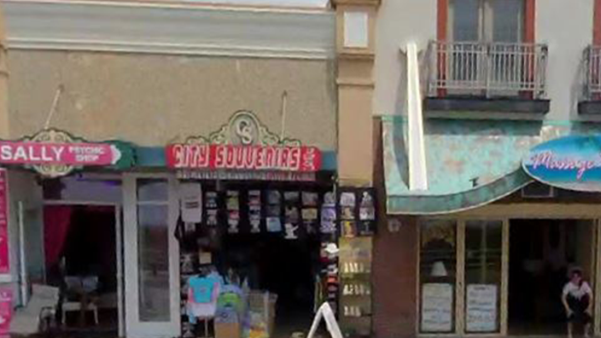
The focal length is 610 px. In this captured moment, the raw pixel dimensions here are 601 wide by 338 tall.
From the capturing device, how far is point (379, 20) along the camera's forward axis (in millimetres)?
9989

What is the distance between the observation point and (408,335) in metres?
9.86

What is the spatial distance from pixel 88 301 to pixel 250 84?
468cm

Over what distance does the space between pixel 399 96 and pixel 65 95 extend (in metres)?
5.21

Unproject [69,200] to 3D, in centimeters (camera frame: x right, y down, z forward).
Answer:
(-377, 53, 1066)

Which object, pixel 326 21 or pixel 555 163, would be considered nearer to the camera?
pixel 555 163

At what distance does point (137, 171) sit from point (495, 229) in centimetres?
598

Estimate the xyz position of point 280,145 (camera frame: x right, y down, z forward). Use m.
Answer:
(-0.29, -0.36, 9.78)

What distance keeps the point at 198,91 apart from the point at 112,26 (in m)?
1.63

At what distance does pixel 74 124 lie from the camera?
997 cm

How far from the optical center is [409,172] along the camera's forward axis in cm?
920

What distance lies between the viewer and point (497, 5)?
10.0 metres

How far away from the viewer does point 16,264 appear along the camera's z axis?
33.1ft

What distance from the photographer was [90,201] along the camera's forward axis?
1058cm

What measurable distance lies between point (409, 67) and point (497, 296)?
4148mm

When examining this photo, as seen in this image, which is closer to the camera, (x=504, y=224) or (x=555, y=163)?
(x=555, y=163)

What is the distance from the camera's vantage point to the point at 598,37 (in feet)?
32.3

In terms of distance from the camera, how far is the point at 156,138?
9.95m

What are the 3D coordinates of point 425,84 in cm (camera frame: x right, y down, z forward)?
(205, -137, 992)

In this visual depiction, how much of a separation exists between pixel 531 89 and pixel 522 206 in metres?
1.94
